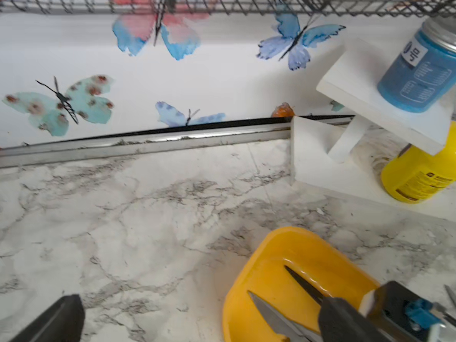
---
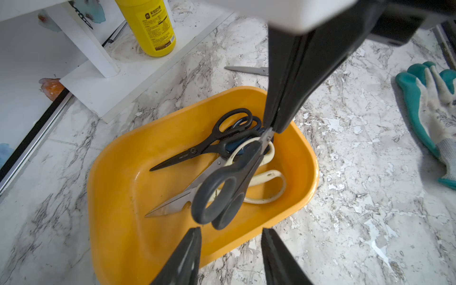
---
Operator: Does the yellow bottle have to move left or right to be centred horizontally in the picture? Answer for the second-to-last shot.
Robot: left
